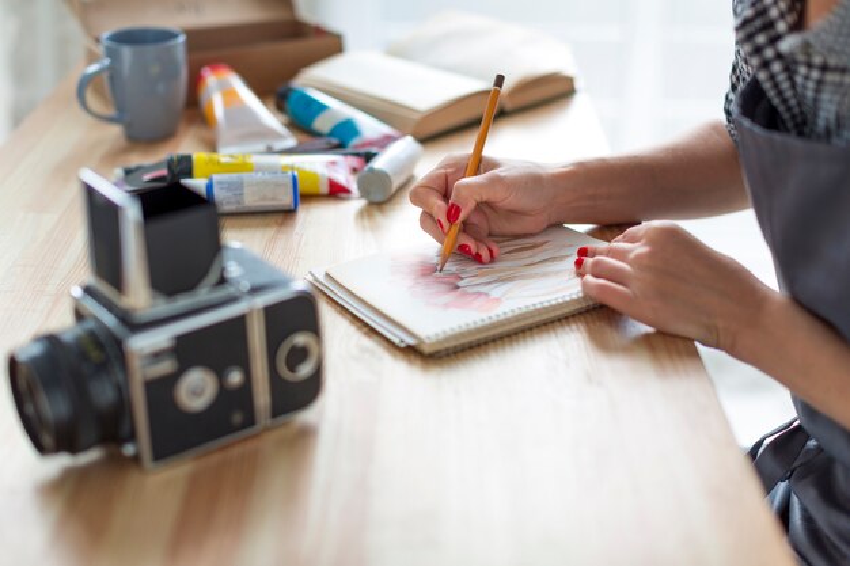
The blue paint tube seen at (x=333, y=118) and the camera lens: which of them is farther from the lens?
blue paint tube
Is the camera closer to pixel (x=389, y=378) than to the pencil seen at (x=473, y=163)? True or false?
True.
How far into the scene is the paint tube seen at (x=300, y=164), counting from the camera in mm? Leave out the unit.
1345
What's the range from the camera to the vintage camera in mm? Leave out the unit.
943
